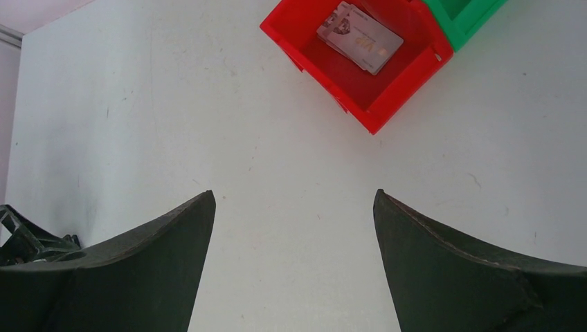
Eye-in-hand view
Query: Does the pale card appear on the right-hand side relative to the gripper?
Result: Yes.
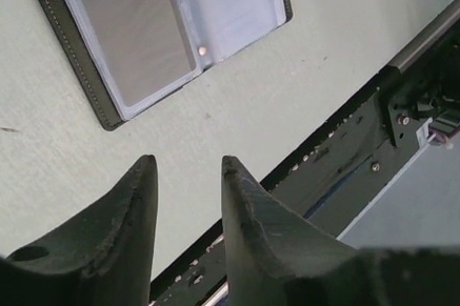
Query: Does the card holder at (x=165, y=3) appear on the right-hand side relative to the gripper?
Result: No.
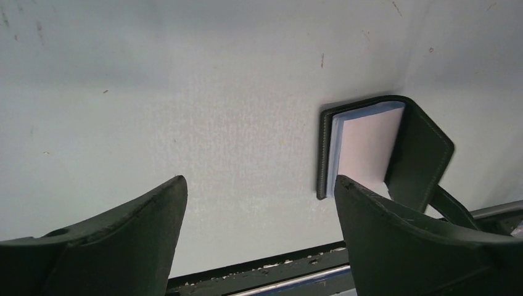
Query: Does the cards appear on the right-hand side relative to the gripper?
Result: Yes.
